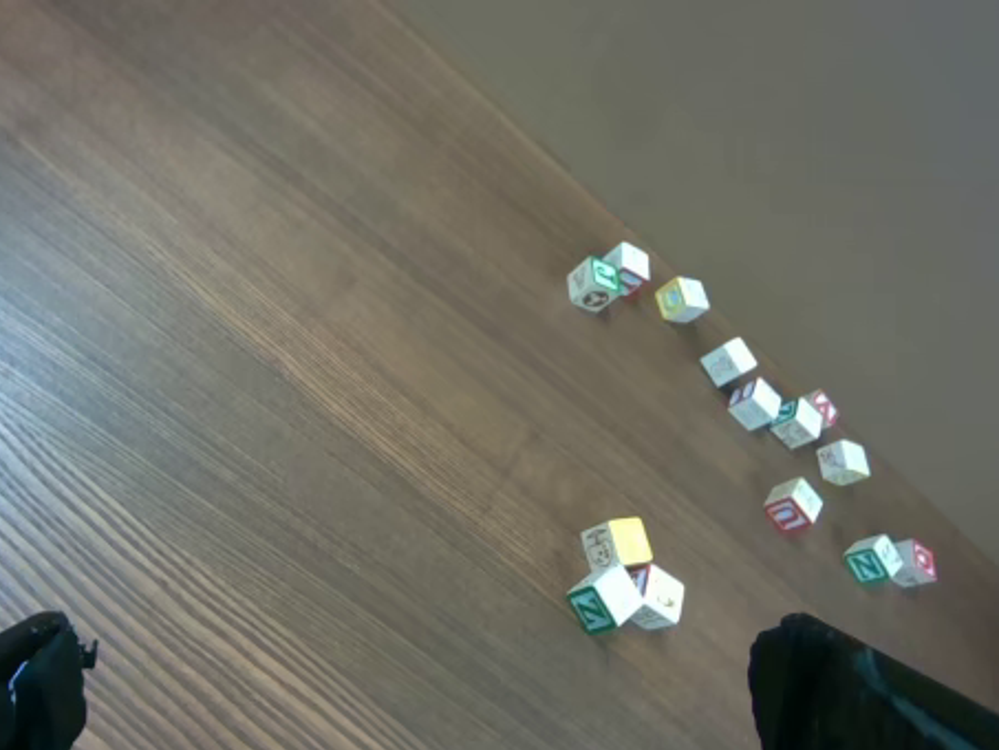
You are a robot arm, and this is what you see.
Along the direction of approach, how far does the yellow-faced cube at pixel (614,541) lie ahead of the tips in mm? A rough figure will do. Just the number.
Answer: 306
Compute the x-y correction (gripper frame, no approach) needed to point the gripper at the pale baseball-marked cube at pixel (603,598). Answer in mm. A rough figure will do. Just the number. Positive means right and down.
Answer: [+106, +232]
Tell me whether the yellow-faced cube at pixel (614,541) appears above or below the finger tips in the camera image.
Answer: above
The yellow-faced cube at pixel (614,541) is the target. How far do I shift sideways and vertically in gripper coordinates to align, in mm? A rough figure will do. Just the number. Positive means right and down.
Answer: [+119, +215]
